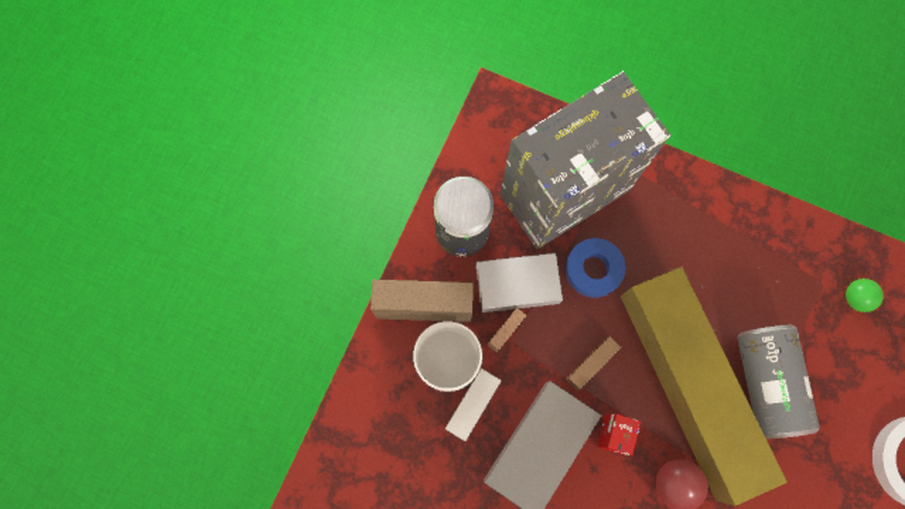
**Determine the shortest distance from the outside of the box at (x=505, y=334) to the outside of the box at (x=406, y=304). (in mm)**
34

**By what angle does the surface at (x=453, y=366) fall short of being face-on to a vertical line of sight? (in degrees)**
0

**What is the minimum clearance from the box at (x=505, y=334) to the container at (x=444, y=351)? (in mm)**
13

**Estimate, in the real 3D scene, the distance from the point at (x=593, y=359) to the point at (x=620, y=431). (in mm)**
93

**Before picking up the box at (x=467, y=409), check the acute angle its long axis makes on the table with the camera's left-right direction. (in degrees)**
59

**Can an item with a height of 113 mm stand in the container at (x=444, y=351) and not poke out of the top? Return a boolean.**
False

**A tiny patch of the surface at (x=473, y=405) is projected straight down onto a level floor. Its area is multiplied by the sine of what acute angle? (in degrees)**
90

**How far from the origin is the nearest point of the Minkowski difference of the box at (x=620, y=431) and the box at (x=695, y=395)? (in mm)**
55

